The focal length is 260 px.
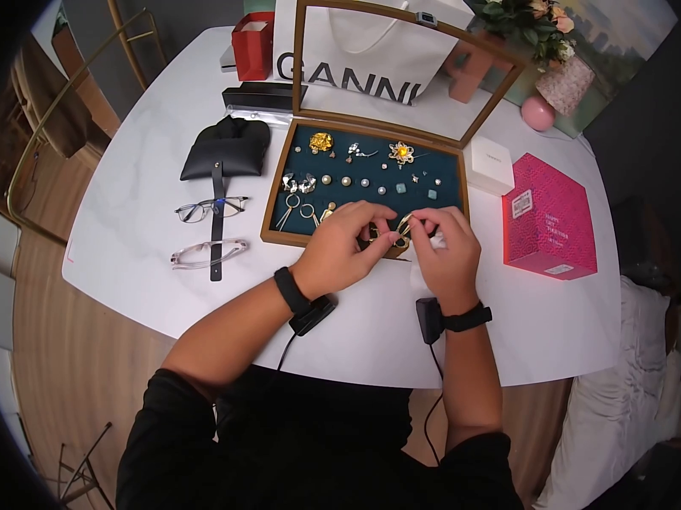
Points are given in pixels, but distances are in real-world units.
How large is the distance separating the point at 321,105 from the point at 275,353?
493 mm

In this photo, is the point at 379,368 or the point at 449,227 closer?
the point at 449,227

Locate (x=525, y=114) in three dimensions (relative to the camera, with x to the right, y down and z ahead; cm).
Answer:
(55.2, -43.1, 56.0)

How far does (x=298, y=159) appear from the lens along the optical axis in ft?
1.422

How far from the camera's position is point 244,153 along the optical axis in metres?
0.418

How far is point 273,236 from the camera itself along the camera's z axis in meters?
0.395

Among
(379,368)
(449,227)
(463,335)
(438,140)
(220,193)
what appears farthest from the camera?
(438,140)

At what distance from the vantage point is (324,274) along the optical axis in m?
0.315

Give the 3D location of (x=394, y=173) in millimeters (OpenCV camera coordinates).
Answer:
(96, -147, 446)

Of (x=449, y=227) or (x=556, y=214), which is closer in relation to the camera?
(x=449, y=227)

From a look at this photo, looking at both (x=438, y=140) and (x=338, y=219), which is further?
(x=438, y=140)

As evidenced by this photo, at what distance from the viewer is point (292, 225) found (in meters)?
0.411

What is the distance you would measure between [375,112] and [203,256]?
454mm

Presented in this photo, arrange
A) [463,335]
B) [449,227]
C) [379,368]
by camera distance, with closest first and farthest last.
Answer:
[449,227] < [463,335] < [379,368]

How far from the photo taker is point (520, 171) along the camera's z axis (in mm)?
417

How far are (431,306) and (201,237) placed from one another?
384 millimetres

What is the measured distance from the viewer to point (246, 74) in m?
0.475

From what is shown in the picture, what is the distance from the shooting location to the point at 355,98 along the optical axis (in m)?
0.505

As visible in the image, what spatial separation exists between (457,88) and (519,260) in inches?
18.46

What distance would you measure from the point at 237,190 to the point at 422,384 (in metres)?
0.457

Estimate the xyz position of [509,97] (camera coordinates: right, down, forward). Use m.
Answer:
(0.505, -0.488, 0.565)

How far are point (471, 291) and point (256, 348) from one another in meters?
0.301

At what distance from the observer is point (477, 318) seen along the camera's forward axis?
0.324 meters
